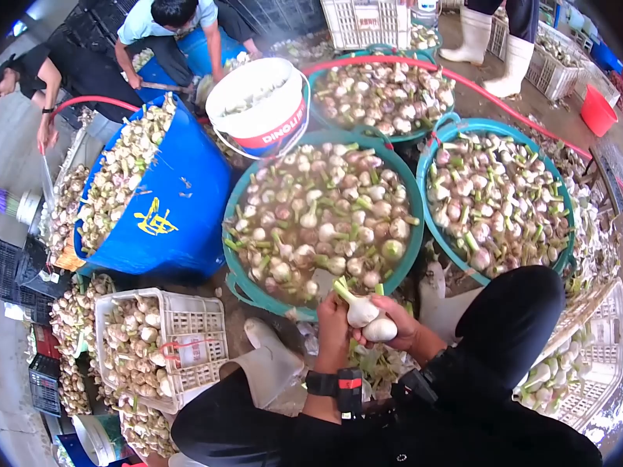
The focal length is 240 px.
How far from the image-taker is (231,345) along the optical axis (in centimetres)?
71.4

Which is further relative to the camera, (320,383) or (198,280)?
(198,280)

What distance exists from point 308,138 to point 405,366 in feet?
2.313

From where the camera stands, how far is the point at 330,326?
350mm

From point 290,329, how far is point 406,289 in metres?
0.373

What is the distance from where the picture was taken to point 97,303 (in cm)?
65.6

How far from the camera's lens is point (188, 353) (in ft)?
1.853

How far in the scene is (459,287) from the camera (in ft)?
1.970

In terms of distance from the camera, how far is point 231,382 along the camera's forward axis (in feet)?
1.307

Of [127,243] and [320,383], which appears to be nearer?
[320,383]

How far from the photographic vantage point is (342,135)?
2.173 ft

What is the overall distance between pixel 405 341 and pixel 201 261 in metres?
0.661

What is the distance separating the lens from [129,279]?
2.817 feet

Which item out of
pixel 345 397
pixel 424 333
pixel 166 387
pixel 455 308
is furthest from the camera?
pixel 166 387

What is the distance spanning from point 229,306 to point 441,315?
2.193ft

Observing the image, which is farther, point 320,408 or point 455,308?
point 455,308

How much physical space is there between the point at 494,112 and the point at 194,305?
1.407 meters

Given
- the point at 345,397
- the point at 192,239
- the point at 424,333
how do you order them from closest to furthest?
the point at 345,397, the point at 424,333, the point at 192,239

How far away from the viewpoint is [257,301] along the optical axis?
583mm

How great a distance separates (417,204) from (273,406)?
731mm

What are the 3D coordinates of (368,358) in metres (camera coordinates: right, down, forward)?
(0.147, 0.313, 0.536)

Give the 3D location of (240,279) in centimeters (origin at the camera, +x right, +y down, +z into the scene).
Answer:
(-18.8, 12.0, 61.1)

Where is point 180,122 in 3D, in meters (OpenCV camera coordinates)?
(-0.366, -0.322, 0.553)
